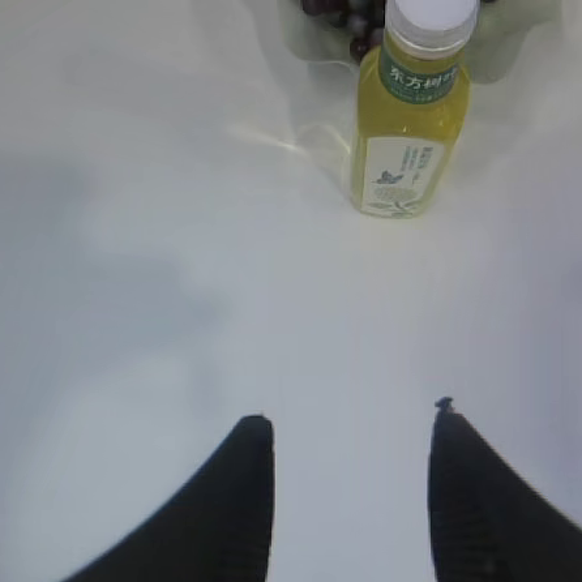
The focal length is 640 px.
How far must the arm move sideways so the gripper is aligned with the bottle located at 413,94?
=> 3.3 cm to the right
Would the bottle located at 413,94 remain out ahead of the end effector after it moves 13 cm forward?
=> Yes
